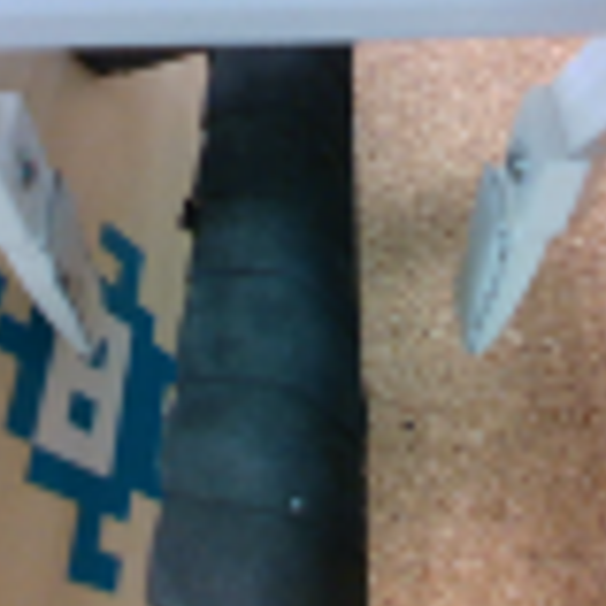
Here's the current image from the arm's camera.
The surface at (349, 556) and the surface at (471, 510): which of them is farther from the lens?
Answer:
The surface at (471, 510)
how much further is the surface at (456, 479) than the surface at (233, 425) from the cam
Answer:
0.128m
What is the depth value of the surface at (210, 349)?
Answer:
0.128m
need distance the surface at (349, 556) to the surface at (210, 349)
Answer:
0.038m
